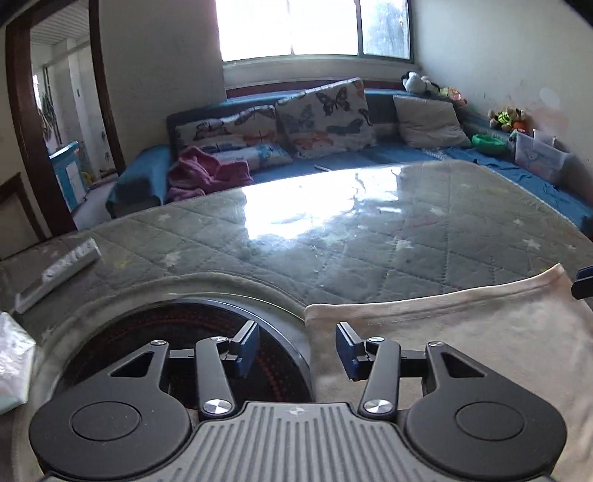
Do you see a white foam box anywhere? Nope.
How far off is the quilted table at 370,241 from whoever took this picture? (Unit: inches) 10.7 inches.
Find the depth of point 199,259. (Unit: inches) 10.6 inches.
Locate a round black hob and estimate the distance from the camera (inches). 166,333, 7.8 inches
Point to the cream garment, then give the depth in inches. 463,341, 6.7 inches
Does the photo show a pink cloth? Yep.
